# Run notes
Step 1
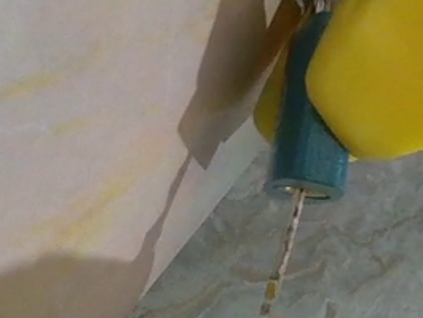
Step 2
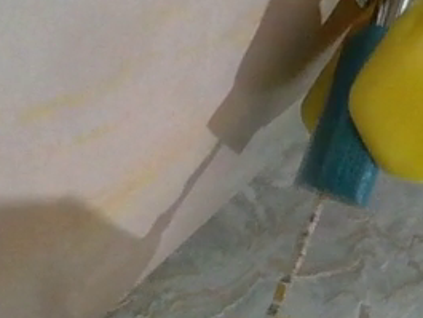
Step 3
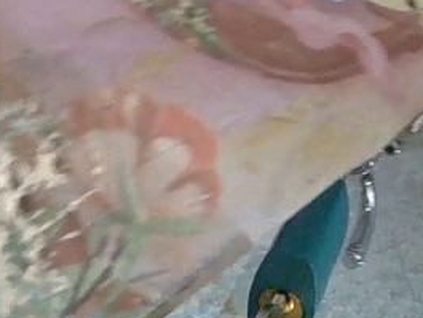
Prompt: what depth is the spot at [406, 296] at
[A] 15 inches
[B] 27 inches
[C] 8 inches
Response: [C] 8 inches

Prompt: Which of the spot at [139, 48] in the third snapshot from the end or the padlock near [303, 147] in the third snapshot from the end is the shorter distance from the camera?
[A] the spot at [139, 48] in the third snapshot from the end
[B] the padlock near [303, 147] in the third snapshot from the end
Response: [A] the spot at [139, 48] in the third snapshot from the end

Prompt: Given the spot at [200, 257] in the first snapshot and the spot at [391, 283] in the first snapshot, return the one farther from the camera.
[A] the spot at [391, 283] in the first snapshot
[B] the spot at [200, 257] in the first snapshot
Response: [A] the spot at [391, 283] in the first snapshot

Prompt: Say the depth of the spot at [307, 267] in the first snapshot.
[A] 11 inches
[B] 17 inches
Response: [A] 11 inches

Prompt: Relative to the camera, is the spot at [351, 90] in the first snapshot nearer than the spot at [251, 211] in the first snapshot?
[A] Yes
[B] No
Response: [A] Yes

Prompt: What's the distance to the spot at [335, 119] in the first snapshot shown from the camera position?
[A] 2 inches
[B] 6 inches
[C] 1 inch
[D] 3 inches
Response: [D] 3 inches

